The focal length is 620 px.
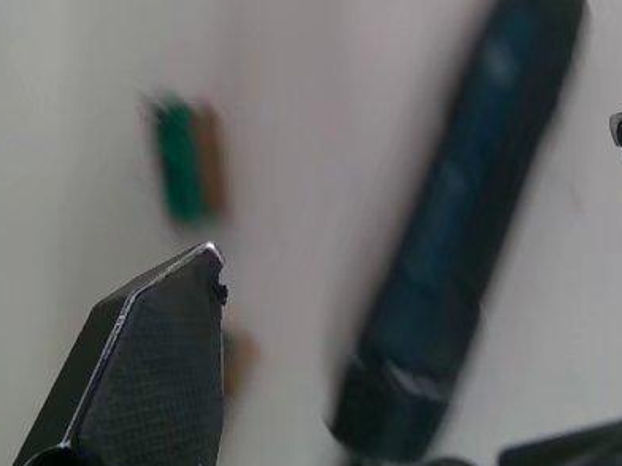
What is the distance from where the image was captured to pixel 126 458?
7.2 cm

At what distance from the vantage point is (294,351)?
0.206 m

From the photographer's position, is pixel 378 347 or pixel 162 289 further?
pixel 378 347

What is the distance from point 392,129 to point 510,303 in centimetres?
6.9

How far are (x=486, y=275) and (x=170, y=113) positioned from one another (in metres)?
0.117

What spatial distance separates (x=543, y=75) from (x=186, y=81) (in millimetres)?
117

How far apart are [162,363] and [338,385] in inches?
4.99

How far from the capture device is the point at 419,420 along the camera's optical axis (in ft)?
0.651

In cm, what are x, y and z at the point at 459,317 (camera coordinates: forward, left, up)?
(19.9, -4.7, -2.7)

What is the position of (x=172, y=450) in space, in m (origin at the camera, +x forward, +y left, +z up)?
(0.080, 0.017, -0.026)

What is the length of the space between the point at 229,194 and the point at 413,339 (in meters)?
0.076

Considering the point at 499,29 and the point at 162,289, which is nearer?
the point at 162,289

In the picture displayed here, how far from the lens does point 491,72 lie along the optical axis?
191 mm

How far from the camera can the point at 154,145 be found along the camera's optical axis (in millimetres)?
208

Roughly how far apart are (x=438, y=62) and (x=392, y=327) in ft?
0.294

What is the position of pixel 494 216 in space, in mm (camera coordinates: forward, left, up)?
(194, -58, 5)

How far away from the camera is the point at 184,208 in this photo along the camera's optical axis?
0.681 ft

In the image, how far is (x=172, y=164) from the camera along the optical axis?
0.208 metres

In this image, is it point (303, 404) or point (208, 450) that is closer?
point (208, 450)

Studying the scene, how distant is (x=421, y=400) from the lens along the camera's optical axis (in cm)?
19.7

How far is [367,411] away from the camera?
200mm
